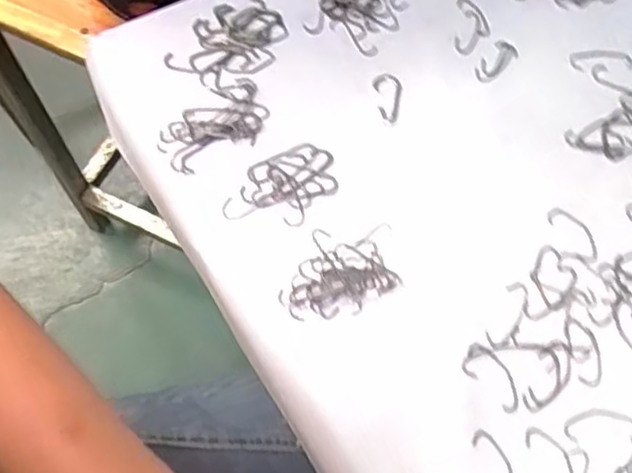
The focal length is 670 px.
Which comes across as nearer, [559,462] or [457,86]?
[559,462]

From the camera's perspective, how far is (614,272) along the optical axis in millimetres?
381

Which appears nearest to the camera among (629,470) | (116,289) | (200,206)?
(629,470)

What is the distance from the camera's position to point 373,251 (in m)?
0.388

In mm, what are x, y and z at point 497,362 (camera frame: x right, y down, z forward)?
(99, 69, 360)

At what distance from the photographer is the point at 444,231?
1.285ft

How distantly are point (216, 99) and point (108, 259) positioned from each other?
2.899 ft

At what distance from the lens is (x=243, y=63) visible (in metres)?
0.448

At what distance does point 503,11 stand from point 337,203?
193 mm

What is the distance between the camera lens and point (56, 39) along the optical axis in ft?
2.239

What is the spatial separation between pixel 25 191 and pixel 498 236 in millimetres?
1151

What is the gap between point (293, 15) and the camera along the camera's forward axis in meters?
0.461

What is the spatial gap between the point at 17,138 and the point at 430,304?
1.190 meters

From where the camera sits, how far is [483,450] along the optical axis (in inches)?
13.43

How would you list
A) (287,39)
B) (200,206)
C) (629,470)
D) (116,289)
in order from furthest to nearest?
(116,289), (287,39), (200,206), (629,470)

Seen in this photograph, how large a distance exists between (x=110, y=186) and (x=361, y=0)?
2.870 ft

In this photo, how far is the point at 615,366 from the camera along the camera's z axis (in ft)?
1.175

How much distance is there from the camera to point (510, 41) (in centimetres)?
45.2

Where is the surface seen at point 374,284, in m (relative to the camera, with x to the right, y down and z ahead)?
(0.033, 0.027, 0.380)

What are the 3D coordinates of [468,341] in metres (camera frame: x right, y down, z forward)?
(0.084, 0.058, 0.365)

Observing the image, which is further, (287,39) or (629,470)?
(287,39)

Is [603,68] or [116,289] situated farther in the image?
[116,289]

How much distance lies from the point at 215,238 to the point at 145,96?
0.366ft
